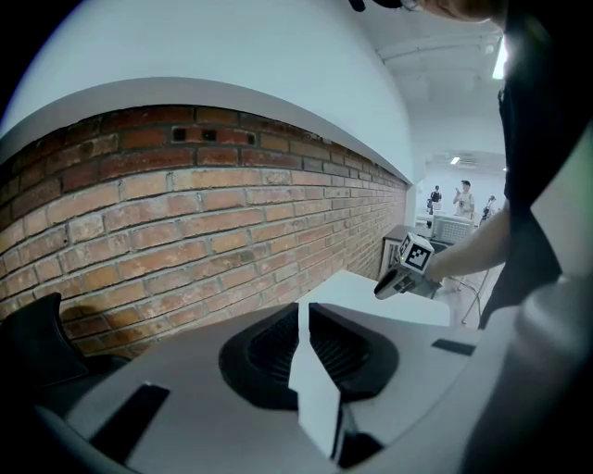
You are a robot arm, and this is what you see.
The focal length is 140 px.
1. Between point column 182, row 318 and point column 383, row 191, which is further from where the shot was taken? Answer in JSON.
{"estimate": "point column 383, row 191"}
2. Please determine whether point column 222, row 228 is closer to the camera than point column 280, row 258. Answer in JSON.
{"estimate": true}
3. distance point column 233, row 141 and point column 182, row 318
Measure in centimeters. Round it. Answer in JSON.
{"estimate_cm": 52}
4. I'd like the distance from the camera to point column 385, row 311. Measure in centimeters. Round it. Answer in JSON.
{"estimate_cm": 49}
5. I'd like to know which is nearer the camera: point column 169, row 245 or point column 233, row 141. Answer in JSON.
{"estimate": "point column 169, row 245"}
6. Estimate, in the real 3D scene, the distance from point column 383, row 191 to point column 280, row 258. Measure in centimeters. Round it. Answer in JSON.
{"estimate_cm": 124}
